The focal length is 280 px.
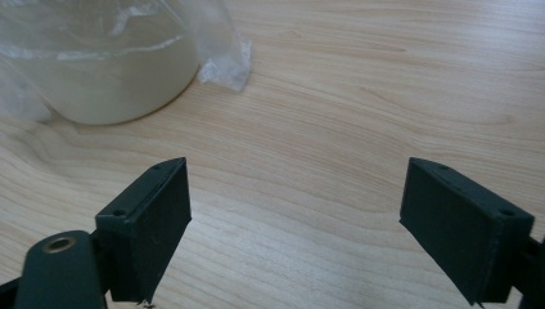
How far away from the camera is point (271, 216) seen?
15.7 centimetres

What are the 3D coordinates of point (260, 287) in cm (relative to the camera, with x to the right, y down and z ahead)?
(-0.5, 6.5, 13.7)

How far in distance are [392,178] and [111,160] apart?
0.605ft

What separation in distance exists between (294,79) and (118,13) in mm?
126

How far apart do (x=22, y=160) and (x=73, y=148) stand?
36 millimetres

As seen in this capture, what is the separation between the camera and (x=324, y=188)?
0.539 feet

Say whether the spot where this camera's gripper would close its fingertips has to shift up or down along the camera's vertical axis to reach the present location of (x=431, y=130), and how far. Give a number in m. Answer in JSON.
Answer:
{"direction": "up", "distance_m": 0.024}

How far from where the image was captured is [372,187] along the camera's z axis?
162mm

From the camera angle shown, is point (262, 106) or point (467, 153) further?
point (262, 106)

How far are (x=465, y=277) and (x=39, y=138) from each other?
0.880 ft

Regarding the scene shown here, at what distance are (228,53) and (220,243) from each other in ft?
0.45

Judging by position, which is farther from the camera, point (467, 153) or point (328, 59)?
point (328, 59)

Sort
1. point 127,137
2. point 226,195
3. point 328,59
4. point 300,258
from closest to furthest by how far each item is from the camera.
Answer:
point 300,258 → point 226,195 → point 127,137 → point 328,59

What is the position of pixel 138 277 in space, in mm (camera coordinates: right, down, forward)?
(-31, 28, 64)

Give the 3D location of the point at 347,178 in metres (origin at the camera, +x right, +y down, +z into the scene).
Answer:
(0.046, 0.014, 0.167)

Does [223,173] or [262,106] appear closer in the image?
[223,173]

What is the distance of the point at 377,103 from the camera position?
199 mm

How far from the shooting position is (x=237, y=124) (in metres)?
0.20

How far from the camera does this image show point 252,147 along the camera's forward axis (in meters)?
0.19

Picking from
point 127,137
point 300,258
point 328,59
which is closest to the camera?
point 300,258

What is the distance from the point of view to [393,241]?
14.4 cm

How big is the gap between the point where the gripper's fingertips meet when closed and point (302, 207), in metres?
0.05

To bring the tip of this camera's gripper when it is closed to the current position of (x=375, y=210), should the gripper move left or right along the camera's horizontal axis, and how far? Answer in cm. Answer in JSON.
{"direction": "right", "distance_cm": 4.9}

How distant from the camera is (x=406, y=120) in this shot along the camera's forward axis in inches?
7.40

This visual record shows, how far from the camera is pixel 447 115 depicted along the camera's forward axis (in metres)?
0.19

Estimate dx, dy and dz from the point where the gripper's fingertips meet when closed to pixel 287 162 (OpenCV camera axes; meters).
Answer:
(0.001, -0.003, 0.065)
